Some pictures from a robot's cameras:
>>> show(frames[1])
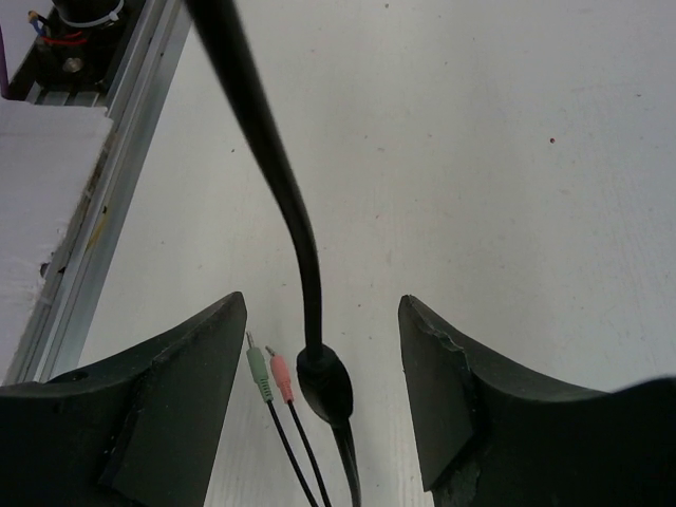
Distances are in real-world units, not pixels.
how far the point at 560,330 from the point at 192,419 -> Roughly 25.7 centimeters
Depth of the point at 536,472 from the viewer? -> Roughly 6.1 centimeters
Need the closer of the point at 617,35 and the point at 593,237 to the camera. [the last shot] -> The point at 593,237
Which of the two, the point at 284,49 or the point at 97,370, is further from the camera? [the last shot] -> The point at 284,49
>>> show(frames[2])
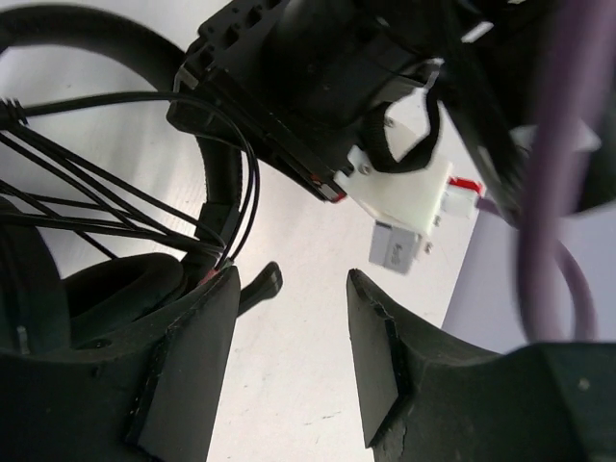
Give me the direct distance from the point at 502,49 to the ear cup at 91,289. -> Roughly 19.2 centimeters
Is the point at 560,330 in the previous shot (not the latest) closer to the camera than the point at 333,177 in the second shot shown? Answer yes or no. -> No
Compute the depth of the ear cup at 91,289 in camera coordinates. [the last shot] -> Roughly 17.9 centimeters
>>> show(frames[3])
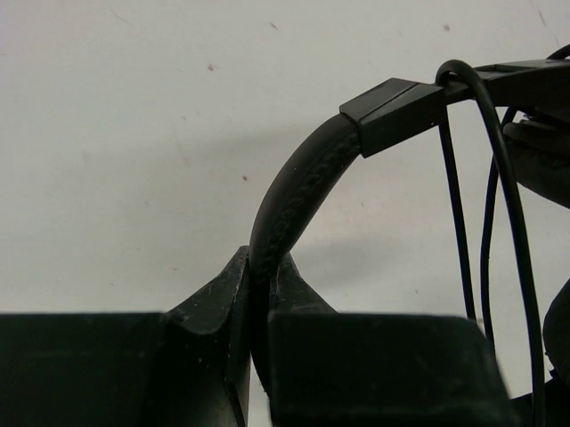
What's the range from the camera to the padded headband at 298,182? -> Roughly 9.9 centimeters
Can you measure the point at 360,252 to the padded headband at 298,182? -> Roughly 28.8 centimeters
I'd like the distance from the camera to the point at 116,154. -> Roughly 39.6 centimeters
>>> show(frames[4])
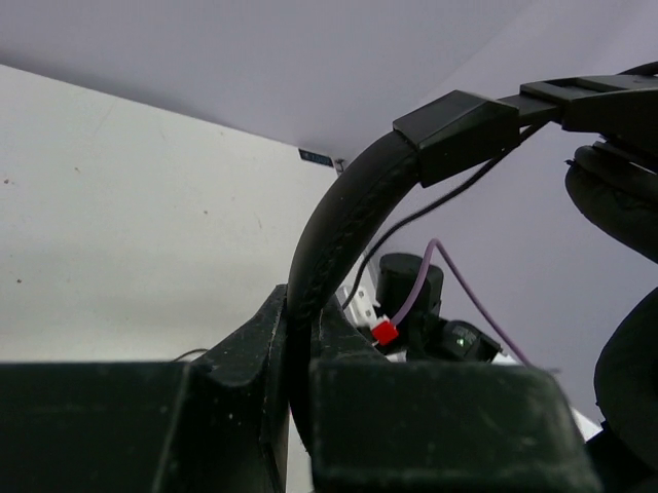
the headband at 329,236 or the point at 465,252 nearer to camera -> The headband at 329,236
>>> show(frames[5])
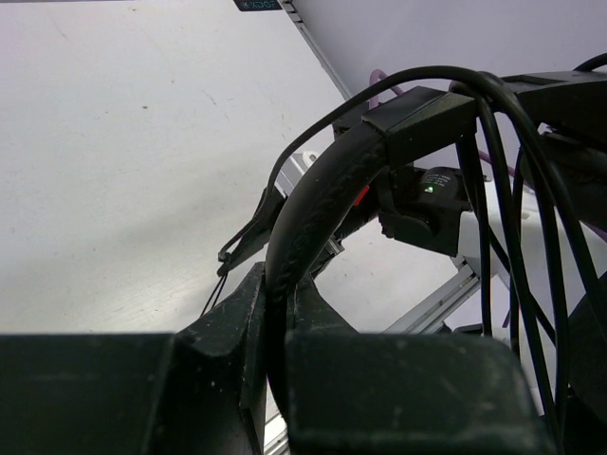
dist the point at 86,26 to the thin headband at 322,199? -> Roughly 66.9 centimeters
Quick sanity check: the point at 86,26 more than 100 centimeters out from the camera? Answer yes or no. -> No
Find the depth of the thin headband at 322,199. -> Roughly 9.9 centimeters
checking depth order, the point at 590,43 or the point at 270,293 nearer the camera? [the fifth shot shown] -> The point at 270,293
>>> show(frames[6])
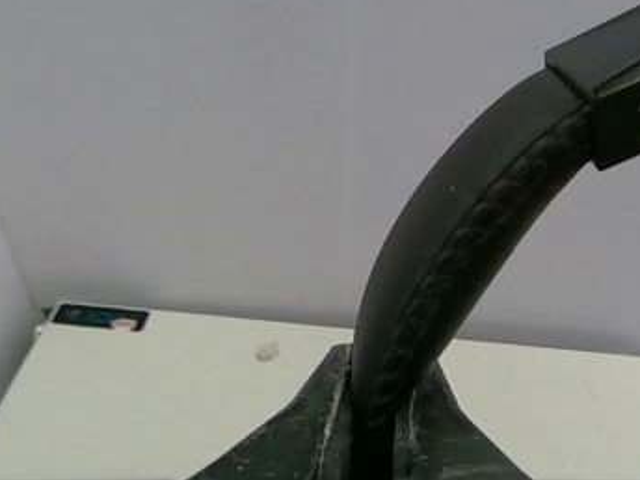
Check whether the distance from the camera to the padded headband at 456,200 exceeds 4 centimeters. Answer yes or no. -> Yes
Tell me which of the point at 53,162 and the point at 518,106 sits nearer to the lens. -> The point at 518,106
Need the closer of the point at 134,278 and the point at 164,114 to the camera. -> The point at 164,114
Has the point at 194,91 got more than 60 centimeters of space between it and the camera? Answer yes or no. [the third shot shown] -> No
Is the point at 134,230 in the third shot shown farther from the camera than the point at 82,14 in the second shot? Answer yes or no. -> Yes
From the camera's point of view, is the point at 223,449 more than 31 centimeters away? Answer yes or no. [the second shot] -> Yes
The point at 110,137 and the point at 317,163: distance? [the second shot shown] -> Roughly 19.0 centimeters
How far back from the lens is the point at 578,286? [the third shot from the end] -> Roughly 69.6 centimeters
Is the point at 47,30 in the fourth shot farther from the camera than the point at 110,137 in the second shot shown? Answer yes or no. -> Yes
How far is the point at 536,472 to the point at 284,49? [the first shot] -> Roughly 43.8 centimeters
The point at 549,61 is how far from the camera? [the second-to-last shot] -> Roughly 54.2 centimeters
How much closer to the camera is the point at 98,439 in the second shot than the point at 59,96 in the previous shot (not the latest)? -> 46.5 centimeters
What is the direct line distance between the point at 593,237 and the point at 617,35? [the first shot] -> Roughly 24.6 centimeters
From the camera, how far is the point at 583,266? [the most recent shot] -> Roughly 79.7 centimeters
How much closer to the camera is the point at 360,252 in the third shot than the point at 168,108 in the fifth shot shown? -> 21.3 centimeters
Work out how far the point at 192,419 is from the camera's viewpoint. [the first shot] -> Roughly 9.8 centimeters
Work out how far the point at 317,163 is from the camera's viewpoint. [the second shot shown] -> Roughly 17.8 centimeters
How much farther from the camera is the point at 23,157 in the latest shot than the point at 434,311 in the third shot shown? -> 44.3 centimeters
